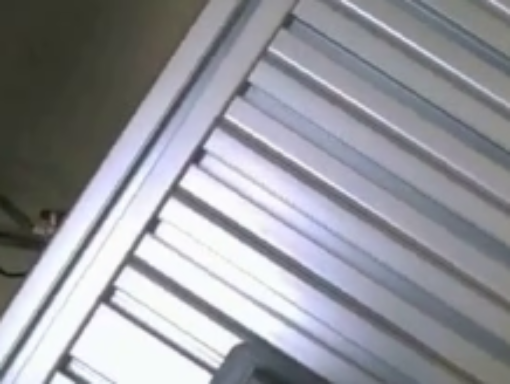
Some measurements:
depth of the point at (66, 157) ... 122 cm
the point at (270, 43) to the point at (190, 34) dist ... 4 cm
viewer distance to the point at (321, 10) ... 37 cm
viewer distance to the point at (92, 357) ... 35 cm
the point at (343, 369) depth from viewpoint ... 34 cm
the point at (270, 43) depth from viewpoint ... 37 cm
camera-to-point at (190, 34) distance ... 37 cm
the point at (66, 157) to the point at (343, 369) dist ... 95 cm
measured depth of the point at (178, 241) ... 36 cm
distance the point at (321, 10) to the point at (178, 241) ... 13 cm
